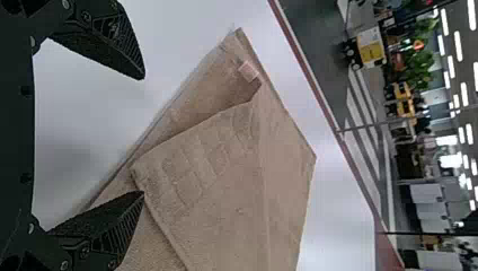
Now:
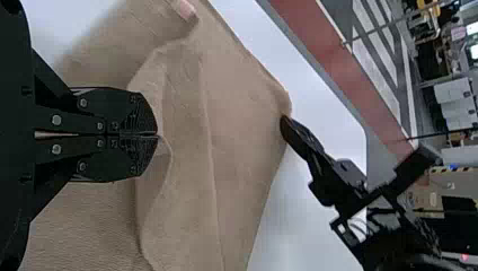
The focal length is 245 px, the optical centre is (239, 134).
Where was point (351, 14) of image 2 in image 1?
[344, 106]
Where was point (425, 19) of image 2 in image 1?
[403, 125]
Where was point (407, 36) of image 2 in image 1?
[389, 136]
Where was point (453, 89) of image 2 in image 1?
[427, 192]
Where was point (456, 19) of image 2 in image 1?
[428, 130]
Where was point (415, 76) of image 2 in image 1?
[394, 172]
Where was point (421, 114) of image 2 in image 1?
[398, 210]
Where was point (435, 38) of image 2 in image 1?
[412, 143]
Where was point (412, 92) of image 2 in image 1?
[391, 187]
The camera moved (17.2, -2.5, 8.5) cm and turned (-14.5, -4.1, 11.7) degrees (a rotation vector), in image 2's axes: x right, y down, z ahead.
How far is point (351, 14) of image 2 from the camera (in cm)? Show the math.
Match in image 1: (344, 106)
Lens distortion: small
Corrected for the turn = (344, 106) rotated by (14.5, 4.1, -11.7) degrees = (359, 12)
Shift in x = 359 - 351 = 8 px, too small to triangulate
Depth ~ 376.8 cm
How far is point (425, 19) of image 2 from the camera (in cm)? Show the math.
Match in image 1: (403, 125)
Lens distortion: small
Corrected for the turn = (403, 125) rotated by (14.5, 4.1, -11.7) degrees = (429, 19)
Shift in x = 429 - 425 = 4 px, too small to triangulate
Depth ~ 639.2 cm
